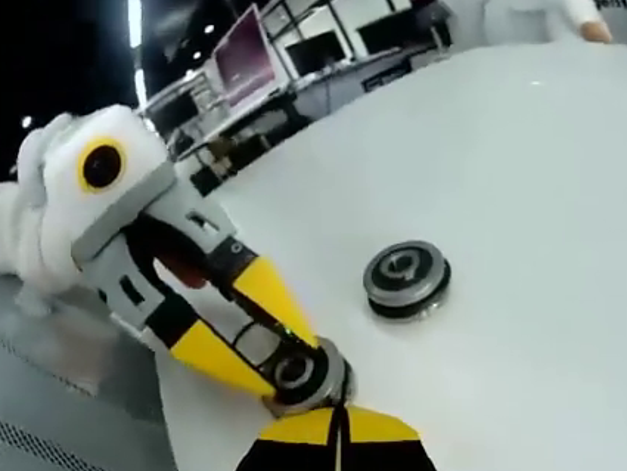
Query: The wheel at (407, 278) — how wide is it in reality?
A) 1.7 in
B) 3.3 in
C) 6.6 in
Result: A) 1.7 in
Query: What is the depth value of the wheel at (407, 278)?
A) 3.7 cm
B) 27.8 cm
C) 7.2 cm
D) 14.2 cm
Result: D) 14.2 cm
